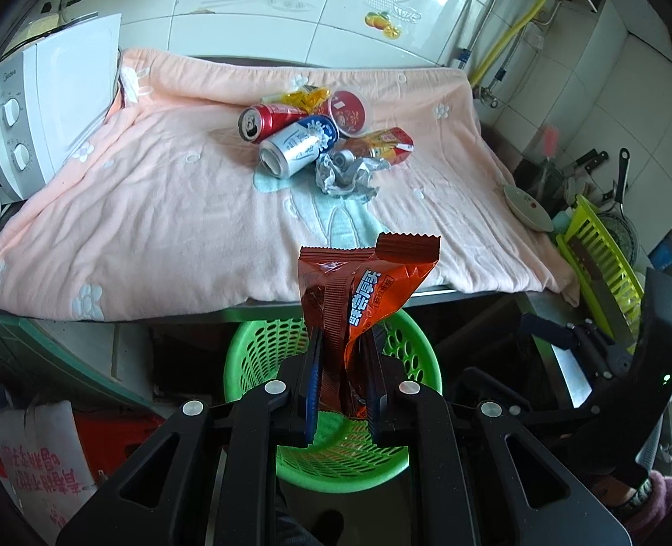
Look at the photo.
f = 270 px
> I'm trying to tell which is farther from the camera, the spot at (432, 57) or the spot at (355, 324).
That's the spot at (432, 57).
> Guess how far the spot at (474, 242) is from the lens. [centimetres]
It's roughly 42.4 centimeters from the lens.
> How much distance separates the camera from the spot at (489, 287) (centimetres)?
35.1 centimeters from the camera.
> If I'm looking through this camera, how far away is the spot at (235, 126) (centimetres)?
I'd say 42.8 centimeters.
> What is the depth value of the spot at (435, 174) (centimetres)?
53.7 centimeters, roughly.
